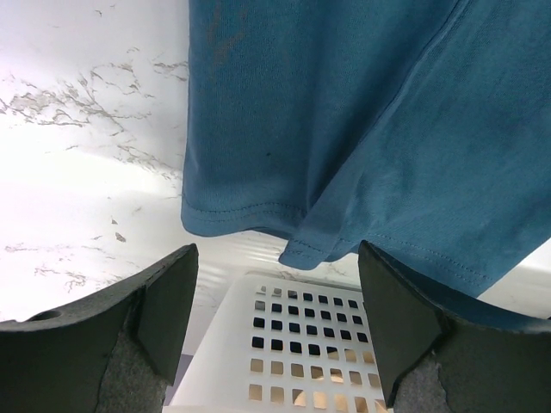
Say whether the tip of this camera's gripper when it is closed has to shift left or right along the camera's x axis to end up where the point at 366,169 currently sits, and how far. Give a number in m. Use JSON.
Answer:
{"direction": "right", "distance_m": 0.045}

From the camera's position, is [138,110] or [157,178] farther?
[157,178]

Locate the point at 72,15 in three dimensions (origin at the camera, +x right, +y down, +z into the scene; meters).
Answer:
(-0.083, -0.077, 0.134)

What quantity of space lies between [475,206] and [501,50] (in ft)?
0.27

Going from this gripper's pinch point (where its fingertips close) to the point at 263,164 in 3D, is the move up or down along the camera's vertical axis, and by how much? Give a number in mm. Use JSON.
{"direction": "up", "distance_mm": 39}

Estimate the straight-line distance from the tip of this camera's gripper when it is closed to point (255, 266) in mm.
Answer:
93

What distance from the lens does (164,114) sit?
0.530ft

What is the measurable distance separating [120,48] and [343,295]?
19.2 cm

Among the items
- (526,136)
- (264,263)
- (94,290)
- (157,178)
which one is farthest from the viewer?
(94,290)

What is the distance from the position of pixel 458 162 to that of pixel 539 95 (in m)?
0.04

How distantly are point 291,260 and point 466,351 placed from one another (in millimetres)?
117

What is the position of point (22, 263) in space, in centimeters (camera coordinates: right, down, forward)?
(-19.5, 4.3, 25.3)

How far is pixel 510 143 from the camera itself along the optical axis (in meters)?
0.16

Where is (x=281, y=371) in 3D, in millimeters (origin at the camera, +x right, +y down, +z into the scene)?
(0, 83, 170)

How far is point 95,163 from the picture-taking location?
0.602 feet

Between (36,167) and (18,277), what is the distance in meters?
0.13

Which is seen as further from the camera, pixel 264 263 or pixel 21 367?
pixel 264 263

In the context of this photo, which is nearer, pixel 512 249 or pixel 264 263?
pixel 512 249

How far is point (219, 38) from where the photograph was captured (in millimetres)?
124

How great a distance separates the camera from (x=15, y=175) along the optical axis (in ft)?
0.63

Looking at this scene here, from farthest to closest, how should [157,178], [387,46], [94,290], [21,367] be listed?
[94,290], [157,178], [387,46], [21,367]

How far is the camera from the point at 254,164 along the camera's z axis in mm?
164

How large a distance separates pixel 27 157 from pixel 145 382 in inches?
6.18

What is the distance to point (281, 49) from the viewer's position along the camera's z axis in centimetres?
13.2

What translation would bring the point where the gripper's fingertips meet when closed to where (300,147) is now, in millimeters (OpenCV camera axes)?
(11, -47, 14)

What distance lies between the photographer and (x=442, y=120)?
0.499 ft

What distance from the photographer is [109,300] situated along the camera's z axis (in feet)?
0.28
